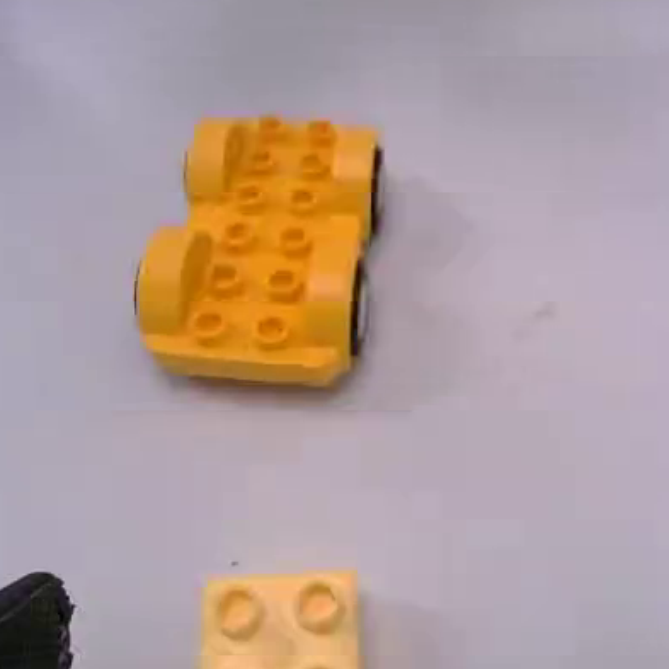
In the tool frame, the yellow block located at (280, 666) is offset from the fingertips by 2.1cm left, 3.6cm down and 2.0cm forward.
